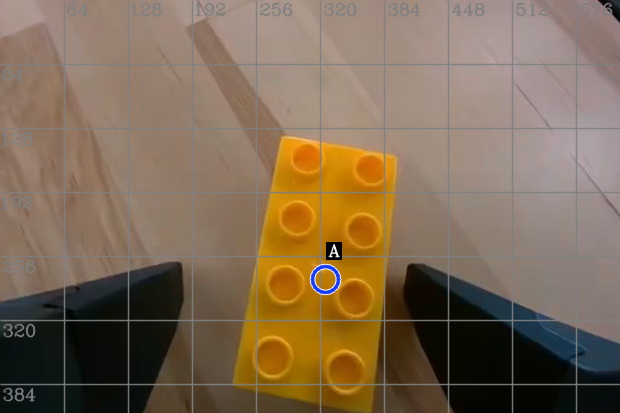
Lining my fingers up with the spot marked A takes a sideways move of 0.005 metres to the right.
